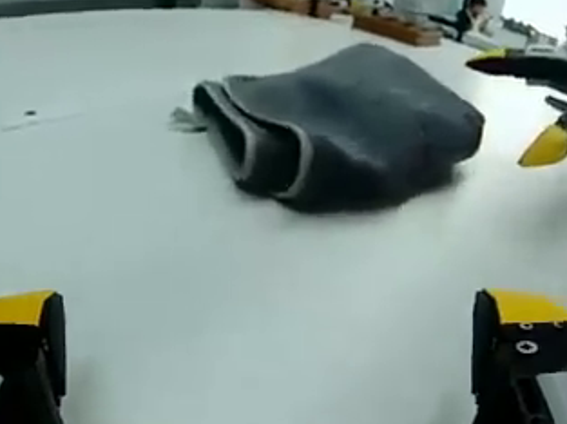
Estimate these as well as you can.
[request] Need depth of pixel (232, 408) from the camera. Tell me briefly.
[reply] That's 5.3 inches.
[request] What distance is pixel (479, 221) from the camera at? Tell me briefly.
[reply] Pixel (479, 221) sits about 10.8 inches away.
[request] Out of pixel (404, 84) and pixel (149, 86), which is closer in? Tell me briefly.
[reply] Pixel (404, 84), by the look of it.
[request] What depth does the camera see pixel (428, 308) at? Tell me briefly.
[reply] That's 7.6 inches.
